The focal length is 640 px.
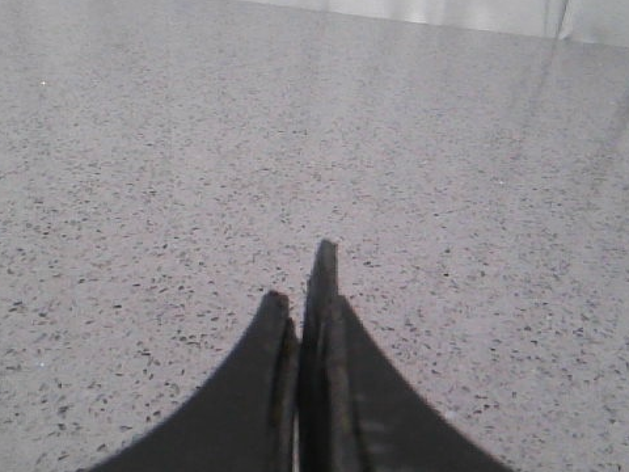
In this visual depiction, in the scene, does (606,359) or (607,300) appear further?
(607,300)

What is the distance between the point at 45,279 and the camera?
24.0cm

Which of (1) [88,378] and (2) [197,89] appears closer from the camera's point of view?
(1) [88,378]

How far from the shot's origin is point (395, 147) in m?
0.386

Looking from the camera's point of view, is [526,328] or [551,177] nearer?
[526,328]

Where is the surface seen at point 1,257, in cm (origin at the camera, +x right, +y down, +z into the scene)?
(-12.0, 0.8, 25.0)

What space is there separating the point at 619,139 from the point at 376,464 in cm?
42.9

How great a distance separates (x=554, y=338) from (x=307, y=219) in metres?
0.117

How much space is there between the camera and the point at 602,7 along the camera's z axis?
68.0 cm

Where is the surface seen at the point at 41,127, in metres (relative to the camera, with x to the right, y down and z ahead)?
(-0.153, -0.061, 0.358)

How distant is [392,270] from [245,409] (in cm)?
19.5

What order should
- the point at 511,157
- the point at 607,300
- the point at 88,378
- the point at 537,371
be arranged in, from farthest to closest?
the point at 511,157, the point at 607,300, the point at 537,371, the point at 88,378

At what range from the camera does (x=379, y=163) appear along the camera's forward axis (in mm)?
362

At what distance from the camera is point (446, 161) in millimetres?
374

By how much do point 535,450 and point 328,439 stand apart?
133 mm

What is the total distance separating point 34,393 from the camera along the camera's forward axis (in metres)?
0.194

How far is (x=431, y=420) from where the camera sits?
0.261 ft

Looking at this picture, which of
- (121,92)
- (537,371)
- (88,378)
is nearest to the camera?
(88,378)

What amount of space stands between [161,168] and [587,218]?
0.219m

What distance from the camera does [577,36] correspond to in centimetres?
69.8

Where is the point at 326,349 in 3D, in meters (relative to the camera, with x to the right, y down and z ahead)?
(0.002, 0.017, 0.098)

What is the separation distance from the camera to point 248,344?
0.100 meters
